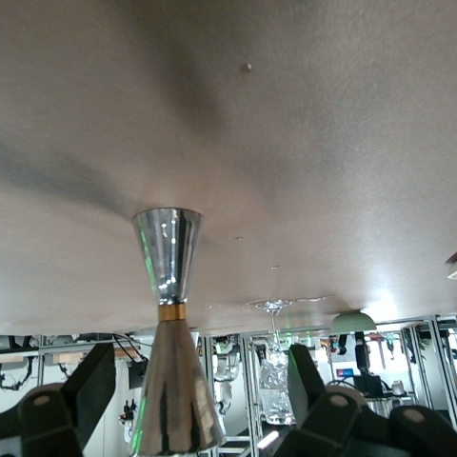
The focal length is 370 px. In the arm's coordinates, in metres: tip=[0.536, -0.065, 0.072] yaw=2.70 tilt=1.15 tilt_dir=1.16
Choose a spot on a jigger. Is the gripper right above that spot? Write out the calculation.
Jigger: at (165, 258)
Spot straight below the gripper: (189, 204)
Error right in the picture: about -0.016 m
Error up in the picture: about -0.018 m
Picture right, in the arm's axes = (cos(yaw), sin(yaw)) = (cos(2.70), sin(2.70)) = (-0.904, 0.427)
Picture up, in the arm's axes = (-sin(yaw), cos(yaw)) = (-0.427, -0.904)
Move = error right * picture right + error up * picture up = -0.016 * (-0.904, 0.427) + (-0.018) * (-0.427, -0.904) = (0.022, 0.009) m
Target = tip + move = (0.536, -0.065) + (0.022, 0.009) = (0.558, -0.056) m
Length of the move = sqrt(0.022^2 + 0.009^2) = 0.024 m
Lined up (within 0.02 m)? 0.024 >= 0.02, so no
